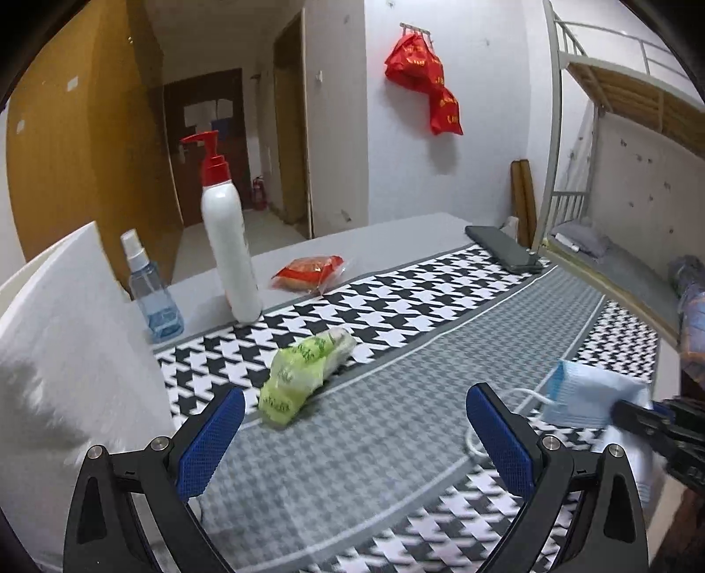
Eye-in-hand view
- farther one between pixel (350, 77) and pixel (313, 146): pixel (313, 146)
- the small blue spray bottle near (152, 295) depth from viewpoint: 23.0 cm
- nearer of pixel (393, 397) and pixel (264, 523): pixel (264, 523)
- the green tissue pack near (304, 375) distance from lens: 17.4 cm
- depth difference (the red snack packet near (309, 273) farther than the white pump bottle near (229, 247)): 8.9 cm
